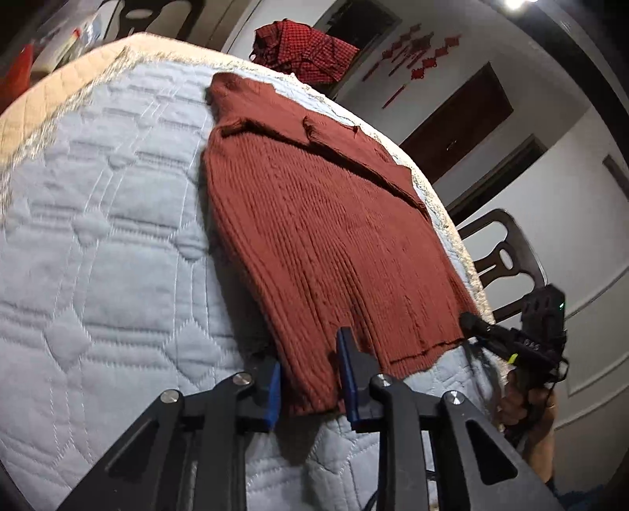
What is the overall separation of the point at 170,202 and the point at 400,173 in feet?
1.187

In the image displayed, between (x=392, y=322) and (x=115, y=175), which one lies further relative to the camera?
(x=392, y=322)

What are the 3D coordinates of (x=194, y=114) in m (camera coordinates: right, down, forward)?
(-0.114, -0.153, 0.180)

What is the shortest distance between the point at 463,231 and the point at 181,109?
3.135ft

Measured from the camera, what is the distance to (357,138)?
37.0cm

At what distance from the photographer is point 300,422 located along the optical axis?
10.3cm

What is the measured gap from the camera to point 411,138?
2.100 m

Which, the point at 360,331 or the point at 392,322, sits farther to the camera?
the point at 392,322

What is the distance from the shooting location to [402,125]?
6.842 feet

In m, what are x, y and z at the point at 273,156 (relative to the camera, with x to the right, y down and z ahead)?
(-0.033, -0.100, 0.195)

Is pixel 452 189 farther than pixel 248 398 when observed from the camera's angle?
Yes

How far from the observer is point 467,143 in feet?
7.263

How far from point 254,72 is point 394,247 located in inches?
16.62

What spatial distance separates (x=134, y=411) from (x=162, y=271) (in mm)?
68

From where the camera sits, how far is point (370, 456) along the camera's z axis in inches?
4.33

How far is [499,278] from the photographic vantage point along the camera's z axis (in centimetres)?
65.9

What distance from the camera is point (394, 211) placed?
0.285m

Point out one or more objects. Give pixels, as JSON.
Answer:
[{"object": "quilted blue table cover", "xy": [98, 236]}]
